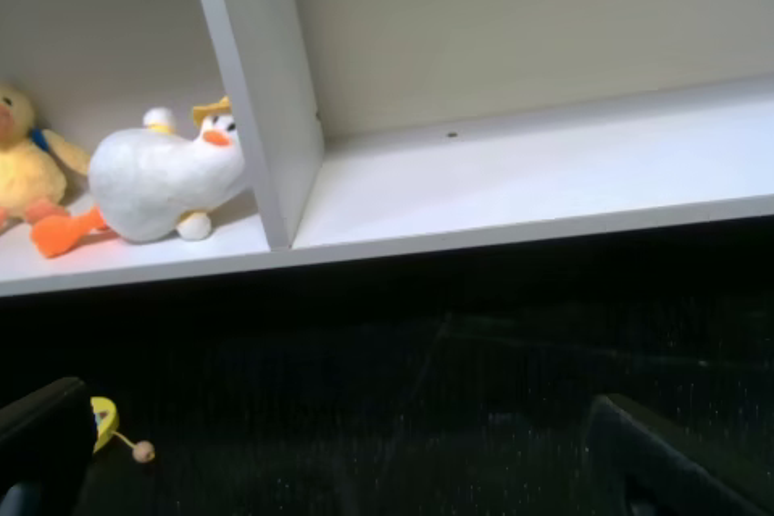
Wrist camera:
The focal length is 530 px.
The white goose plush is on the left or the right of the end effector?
left

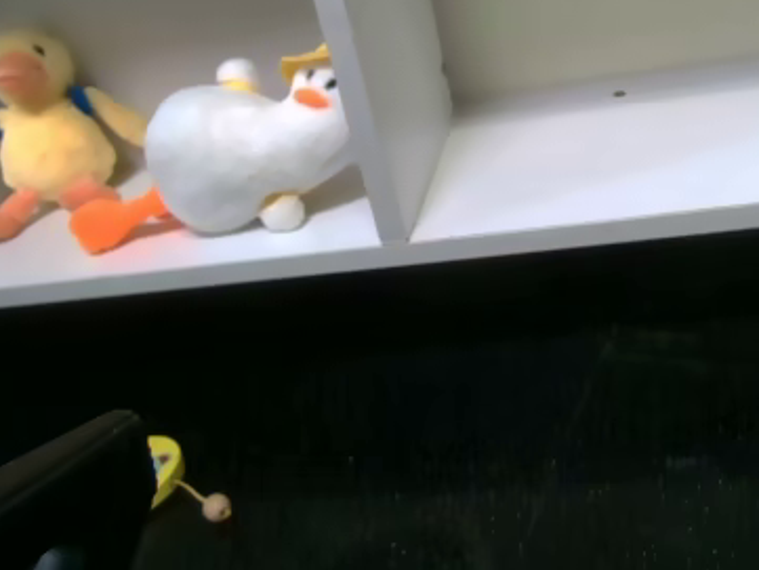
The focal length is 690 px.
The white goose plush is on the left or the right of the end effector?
left

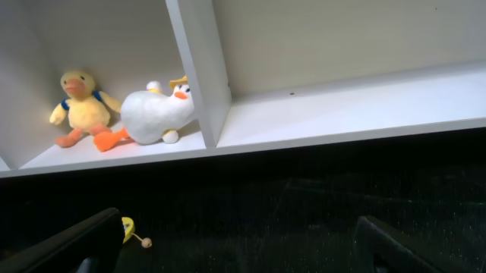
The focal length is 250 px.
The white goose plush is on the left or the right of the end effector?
left

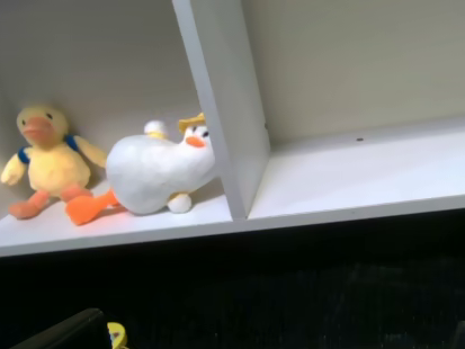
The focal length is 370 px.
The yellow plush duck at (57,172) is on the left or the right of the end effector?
left

